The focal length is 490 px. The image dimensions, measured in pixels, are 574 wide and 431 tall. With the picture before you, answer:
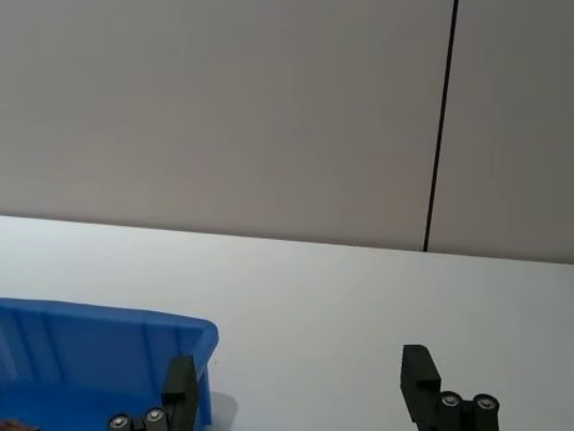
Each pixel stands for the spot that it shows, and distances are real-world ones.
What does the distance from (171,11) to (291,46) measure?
12.7cm

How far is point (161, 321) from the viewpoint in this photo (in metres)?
0.321

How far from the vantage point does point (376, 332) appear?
425 millimetres

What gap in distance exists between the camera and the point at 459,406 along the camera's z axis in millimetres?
148

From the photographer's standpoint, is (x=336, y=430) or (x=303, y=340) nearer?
(x=336, y=430)

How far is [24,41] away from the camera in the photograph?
0.546m

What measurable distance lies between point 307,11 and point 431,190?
0.220m

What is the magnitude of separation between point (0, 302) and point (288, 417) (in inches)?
8.65

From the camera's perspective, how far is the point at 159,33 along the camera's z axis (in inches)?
20.23

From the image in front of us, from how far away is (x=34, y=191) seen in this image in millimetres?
633

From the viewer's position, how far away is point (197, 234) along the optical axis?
0.592m

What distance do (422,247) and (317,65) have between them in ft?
0.755

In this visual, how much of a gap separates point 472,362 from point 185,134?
1.233 ft

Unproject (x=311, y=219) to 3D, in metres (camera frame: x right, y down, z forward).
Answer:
(0.028, 0.005, 0.570)

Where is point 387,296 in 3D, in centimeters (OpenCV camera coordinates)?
(9.7, 7.9, 47.4)

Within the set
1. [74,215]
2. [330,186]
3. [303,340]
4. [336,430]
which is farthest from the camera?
[74,215]

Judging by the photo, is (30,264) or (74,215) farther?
(74,215)

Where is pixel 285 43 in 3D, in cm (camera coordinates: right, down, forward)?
(-0.2, -17.0, 49.5)

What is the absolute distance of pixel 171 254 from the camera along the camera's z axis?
0.550m

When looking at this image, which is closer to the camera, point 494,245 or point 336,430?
point 336,430

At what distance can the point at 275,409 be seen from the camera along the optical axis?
346 mm

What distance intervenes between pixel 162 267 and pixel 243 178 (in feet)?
0.446

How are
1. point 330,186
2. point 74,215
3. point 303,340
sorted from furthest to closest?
point 74,215, point 330,186, point 303,340
